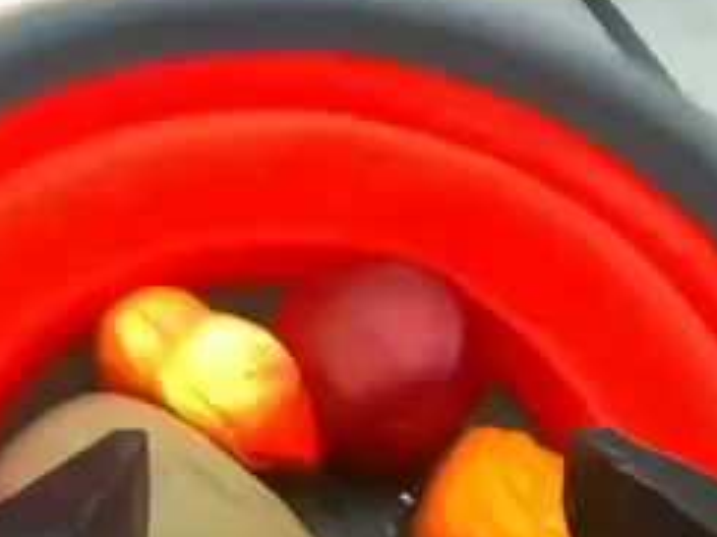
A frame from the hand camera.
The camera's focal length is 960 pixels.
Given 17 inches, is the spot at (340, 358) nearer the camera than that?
Yes.
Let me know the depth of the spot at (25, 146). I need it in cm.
18.3 centimetres.
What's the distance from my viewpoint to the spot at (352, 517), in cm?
20.2 centimetres.
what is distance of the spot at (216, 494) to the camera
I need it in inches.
6.4 inches.
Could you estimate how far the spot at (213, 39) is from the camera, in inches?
7.8 inches.
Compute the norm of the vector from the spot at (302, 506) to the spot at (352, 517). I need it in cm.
1.1 centimetres.
